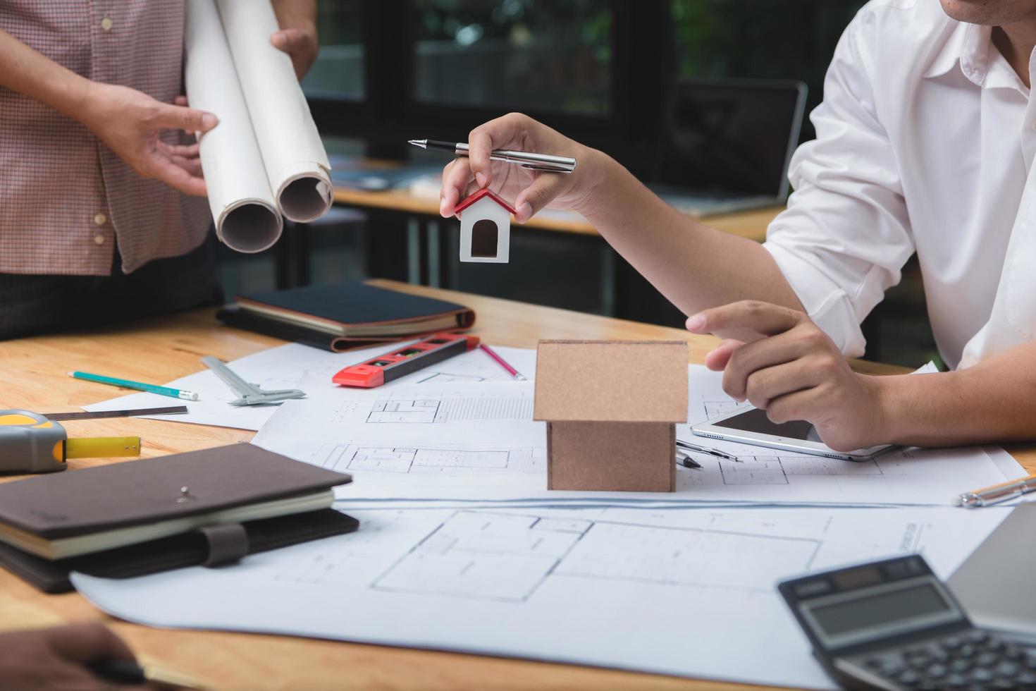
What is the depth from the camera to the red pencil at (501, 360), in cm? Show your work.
Edge pixels: (480, 344), (522, 380)
Actual size across the view: about 6.9 cm
Size in the image = sqrt((522 - 480)^2 + (380 - 344)^2) = 55 px
Focal length: about 1050 px
Depth = focal length * actual size / size in the image = 1050 * 6.9 / 55 = 131.7 cm
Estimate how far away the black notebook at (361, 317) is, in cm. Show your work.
Edge pixels: (216, 314), (474, 322)
Actual size across the view: about 35.9 cm
Size in the image = sqrt((474 - 216)^2 + (322 - 314)^2) = 258 px
Depth = focal length * actual size / size in the image = 1050 * 35.9 / 258 = 146.1 cm
